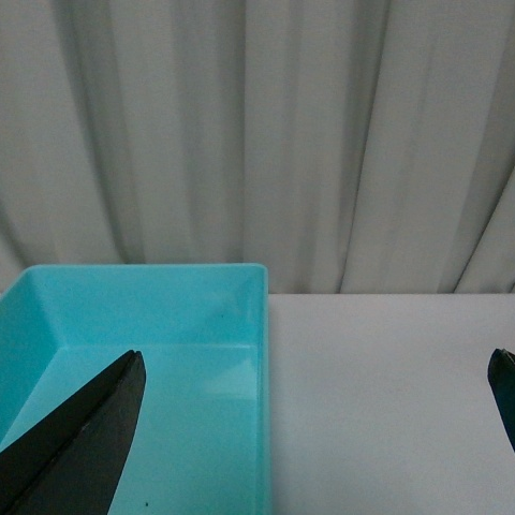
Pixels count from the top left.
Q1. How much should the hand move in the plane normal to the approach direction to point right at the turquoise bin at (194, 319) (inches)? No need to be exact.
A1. Left 4 inches; down 8 inches

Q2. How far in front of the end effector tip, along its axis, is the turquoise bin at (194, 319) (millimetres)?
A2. 290 millimetres

